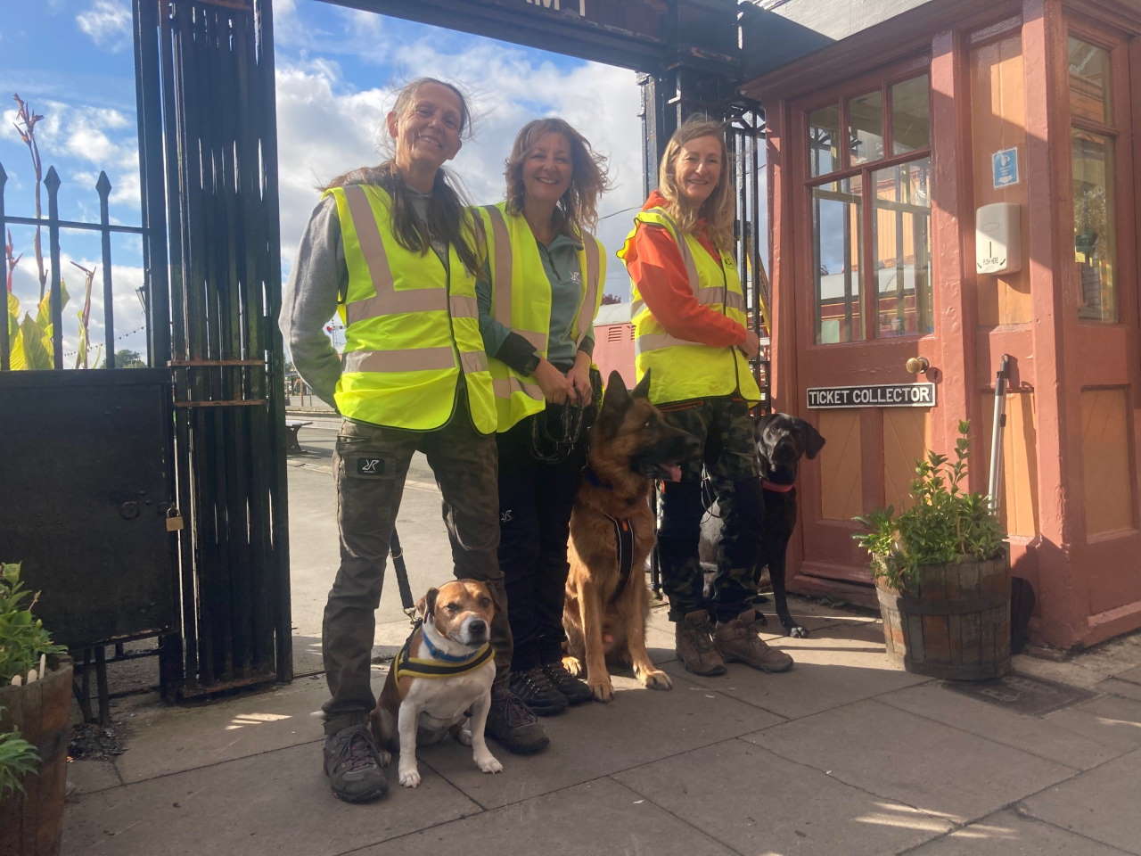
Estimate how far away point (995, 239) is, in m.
3.89
